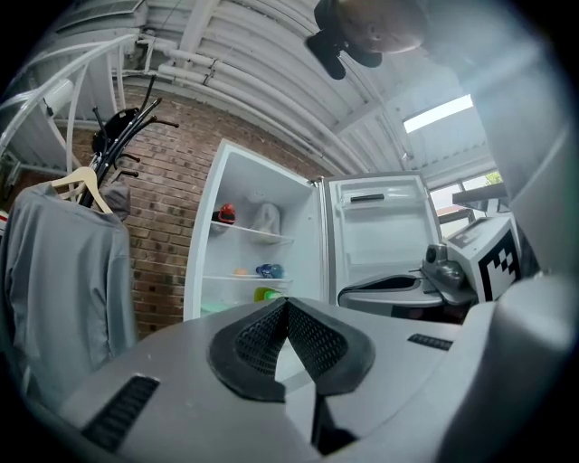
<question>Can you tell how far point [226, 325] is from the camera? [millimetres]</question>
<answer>60 mm</answer>
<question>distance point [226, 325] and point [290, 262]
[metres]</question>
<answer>0.631 m</answer>
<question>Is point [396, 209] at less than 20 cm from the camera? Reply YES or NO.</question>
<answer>NO</answer>
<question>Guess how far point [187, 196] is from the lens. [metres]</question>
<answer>0.755 m</answer>
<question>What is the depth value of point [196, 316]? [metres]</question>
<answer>0.261 m</answer>
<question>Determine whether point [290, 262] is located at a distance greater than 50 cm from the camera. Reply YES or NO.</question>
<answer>YES</answer>
